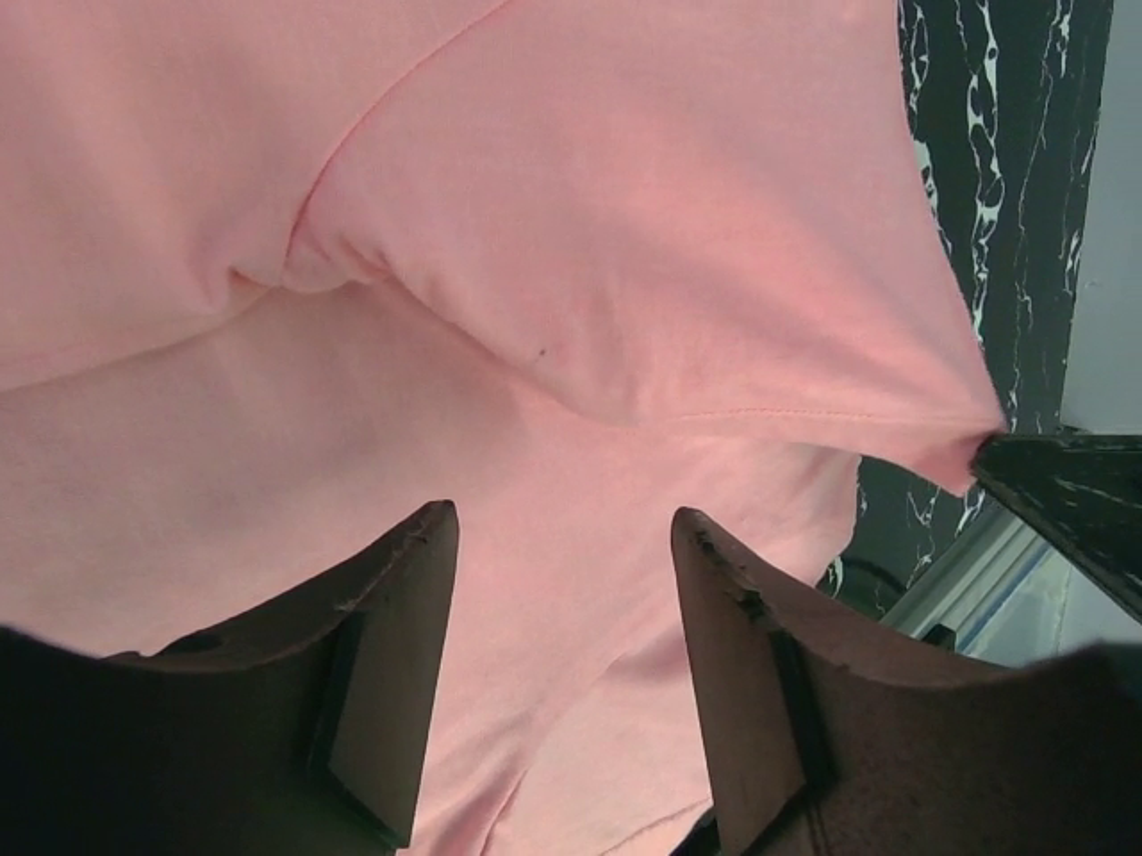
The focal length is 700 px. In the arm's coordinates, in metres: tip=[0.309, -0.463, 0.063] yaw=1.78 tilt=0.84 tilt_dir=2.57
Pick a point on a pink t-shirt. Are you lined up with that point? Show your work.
Pink t-shirt: pixel (573, 268)
Going straight down, the gripper lands at: (461, 467)
Error right in the image ~ 0.020 m
Error up in the image ~ 0.052 m
Image right, in the arm's axes = (cos(yaw), sin(yaw)) = (cos(1.78), sin(1.78)) = (-0.208, 0.978)
Image up, in the arm's axes = (-sin(yaw), cos(yaw)) = (-0.978, -0.208)
Move = error right * image right + error up * image up = 0.020 * (-0.208, 0.978) + 0.052 * (-0.978, -0.208) = (-0.055, 0.009) m
Goal = tip + move = (0.309, -0.463) + (-0.055, 0.009) = (0.254, -0.454) m
Length of the move = sqrt((-0.055)**2 + 0.009**2) = 0.056 m
Lined up (within 0.02 m)? 0.056 >= 0.02, so no
